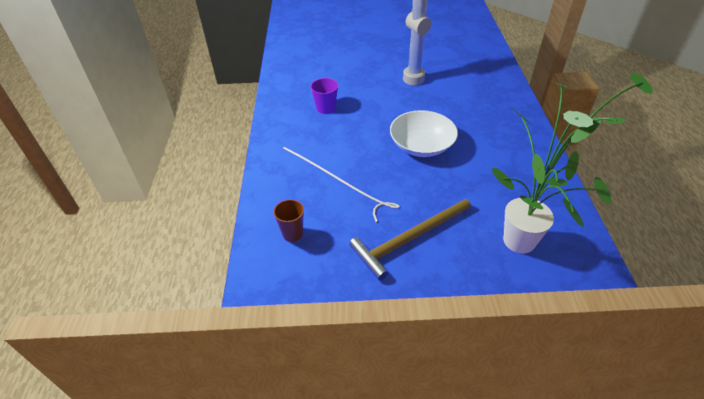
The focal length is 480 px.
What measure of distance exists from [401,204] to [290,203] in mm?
273

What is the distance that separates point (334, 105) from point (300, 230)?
1.633 ft

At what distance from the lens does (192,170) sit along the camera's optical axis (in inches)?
92.05

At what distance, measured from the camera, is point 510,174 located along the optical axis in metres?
1.23

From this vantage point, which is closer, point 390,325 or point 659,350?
point 390,325

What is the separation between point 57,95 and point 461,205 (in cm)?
156.3

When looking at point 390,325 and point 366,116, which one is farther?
point 366,116

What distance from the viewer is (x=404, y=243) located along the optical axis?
106.0 cm

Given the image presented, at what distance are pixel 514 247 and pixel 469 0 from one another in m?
1.27

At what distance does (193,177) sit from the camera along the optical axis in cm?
230.5

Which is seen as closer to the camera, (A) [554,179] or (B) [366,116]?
(A) [554,179]

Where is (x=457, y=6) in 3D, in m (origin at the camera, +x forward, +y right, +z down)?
(1.897, 0.417, -0.767)

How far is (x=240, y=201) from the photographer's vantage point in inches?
46.40

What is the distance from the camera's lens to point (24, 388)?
63.24 inches

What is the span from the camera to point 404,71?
1.51 m

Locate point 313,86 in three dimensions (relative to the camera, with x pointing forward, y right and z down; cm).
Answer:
(139.8, -11.3, -33.2)

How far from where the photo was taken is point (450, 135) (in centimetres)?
129.4

